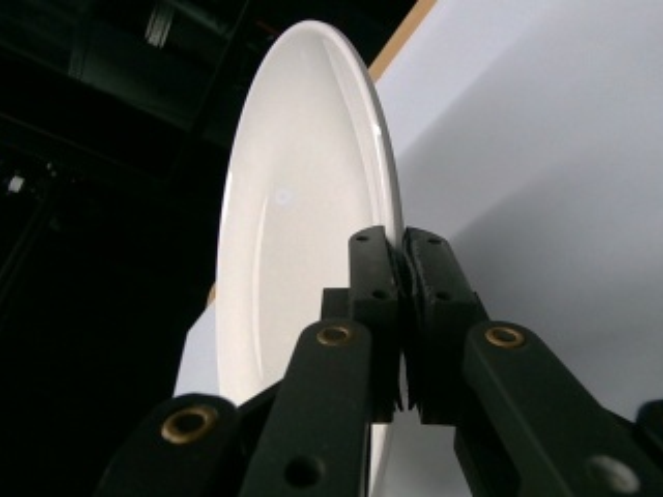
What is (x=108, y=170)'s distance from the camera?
1.401 m

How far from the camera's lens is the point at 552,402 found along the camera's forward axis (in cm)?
5.2

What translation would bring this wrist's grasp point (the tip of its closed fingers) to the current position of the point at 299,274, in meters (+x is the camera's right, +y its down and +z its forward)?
(-0.030, 0.006, 0.103)

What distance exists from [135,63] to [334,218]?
6.267 ft

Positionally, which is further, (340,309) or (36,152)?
(36,152)

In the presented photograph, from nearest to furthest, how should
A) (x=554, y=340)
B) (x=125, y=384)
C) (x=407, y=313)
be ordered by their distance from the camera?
(x=407, y=313), (x=554, y=340), (x=125, y=384)

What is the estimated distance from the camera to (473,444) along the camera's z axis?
70mm

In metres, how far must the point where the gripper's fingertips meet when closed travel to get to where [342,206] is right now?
0.077

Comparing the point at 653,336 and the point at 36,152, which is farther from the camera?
the point at 36,152

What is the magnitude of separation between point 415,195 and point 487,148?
6.3 cm

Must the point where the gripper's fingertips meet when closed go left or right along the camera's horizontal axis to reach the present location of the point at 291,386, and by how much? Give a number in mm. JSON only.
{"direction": "left", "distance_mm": 20}

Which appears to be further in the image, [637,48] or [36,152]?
[36,152]

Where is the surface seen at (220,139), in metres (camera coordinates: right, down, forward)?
(-0.366, -0.362, 1.519)

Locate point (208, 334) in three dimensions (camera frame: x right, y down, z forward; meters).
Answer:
(-0.178, 0.125, 0.665)

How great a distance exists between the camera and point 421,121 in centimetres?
31.5

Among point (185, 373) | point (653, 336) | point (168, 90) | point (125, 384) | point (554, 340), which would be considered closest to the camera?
point (653, 336)

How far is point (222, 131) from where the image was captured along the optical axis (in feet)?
4.940

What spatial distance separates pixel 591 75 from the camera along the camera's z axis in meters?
0.192

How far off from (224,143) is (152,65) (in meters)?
0.596

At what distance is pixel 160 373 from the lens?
1222 millimetres

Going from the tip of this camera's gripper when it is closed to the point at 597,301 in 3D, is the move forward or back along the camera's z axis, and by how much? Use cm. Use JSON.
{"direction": "forward", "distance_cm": 4.5}

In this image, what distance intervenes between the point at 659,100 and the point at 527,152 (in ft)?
0.188

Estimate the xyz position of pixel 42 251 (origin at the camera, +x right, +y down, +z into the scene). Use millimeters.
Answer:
(-768, 8, 1236)

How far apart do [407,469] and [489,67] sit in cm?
22.7

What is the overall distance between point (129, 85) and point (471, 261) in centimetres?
187.0

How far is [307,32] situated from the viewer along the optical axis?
17.8 centimetres

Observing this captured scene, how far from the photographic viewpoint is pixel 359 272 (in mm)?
88
